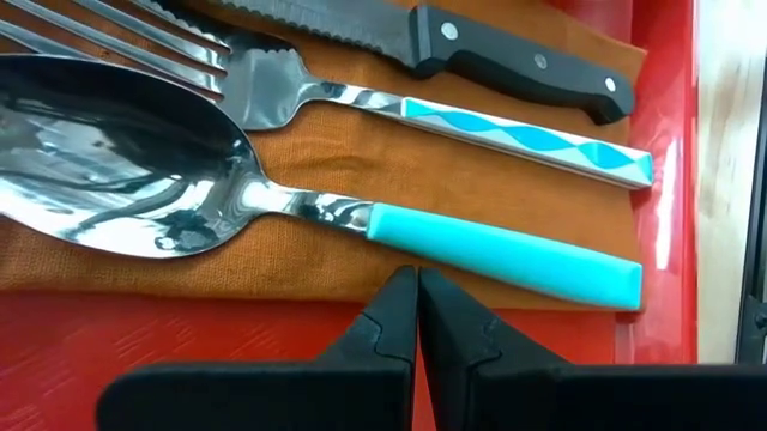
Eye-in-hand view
**Question:** From the TCP, which is closer: the spoon at [134, 178] or the brown cloth napkin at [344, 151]?
A. the spoon
B. the brown cloth napkin
**Answer:** B

**Question:** how much to nudge the hand left or right for the fork
A. 0.04 meters to the left
B. 0.04 meters to the right
**Answer:** A

**Question:** Distance the end effector must still advance to draw level with the dark-handled knife?
A. 0.05 meters
B. 0.03 meters
**Answer:** B

**Question:** To line the hand up with the dark-handled knife, how far left or right, and how far up or down?
A. 0.00 meters to the right, 0.07 meters down
B. 0.00 meters to the right, 0.07 meters up
**Answer:** B

**Question:** how far up or down should you move the gripper, in its own frame, to line up on the fork?
A. 0.06 meters up
B. 0.06 meters down
**Answer:** A

